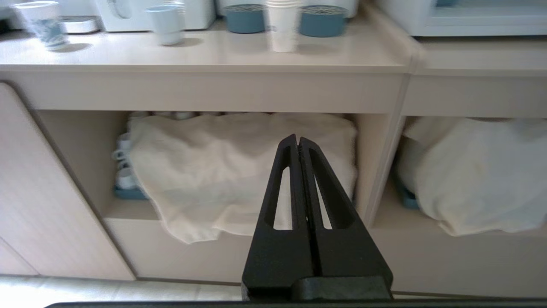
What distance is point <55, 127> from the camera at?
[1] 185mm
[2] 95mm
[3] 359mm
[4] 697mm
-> 4
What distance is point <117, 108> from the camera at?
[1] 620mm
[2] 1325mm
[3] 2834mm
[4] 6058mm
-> 1
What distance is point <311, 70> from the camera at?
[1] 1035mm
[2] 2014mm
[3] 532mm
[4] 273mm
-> 3
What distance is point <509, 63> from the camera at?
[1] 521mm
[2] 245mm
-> 1
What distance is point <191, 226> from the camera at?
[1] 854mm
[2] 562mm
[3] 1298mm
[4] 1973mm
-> 1
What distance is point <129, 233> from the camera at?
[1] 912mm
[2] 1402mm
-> 1
